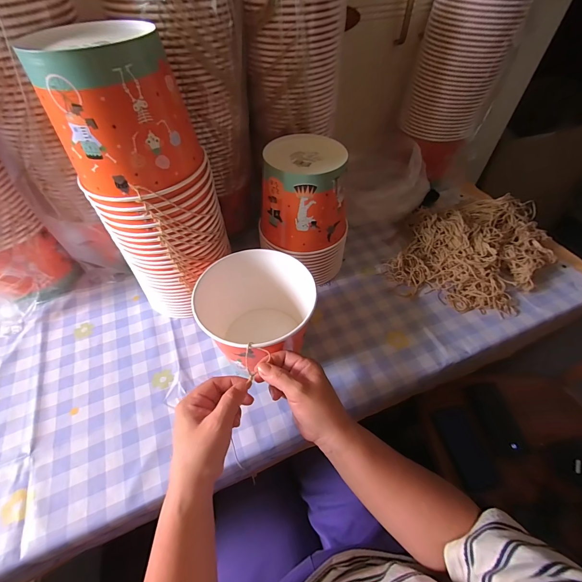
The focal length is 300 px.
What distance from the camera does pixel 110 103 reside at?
294 mm

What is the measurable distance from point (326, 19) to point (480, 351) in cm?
56.1

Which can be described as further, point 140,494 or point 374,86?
point 374,86

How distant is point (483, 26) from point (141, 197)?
636 millimetres

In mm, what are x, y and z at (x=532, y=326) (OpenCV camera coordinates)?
(440, 65, 535)

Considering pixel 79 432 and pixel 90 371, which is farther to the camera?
pixel 90 371

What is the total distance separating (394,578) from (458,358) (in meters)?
0.310

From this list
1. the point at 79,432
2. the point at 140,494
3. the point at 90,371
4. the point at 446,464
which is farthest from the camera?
the point at 446,464

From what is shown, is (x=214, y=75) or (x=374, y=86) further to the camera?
(x=374, y=86)

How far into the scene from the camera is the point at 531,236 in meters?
0.608

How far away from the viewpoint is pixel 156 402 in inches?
17.50

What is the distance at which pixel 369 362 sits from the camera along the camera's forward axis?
1.584 ft

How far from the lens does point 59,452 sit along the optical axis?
40.4cm

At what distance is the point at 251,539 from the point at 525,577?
1.172 feet

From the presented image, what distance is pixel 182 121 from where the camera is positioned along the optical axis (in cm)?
35.5

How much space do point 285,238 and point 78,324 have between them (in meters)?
0.399

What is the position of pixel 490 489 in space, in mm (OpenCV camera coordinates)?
(424, 421, 622)

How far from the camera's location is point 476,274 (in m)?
0.555

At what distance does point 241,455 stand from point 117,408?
19.8 centimetres

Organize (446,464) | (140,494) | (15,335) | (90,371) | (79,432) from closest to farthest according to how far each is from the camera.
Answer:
(140,494) → (79,432) → (90,371) → (15,335) → (446,464)

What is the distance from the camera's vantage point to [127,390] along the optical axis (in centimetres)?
45.7

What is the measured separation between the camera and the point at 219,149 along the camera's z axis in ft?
1.610

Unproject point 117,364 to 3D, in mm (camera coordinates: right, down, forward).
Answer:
(-280, 119, 484)
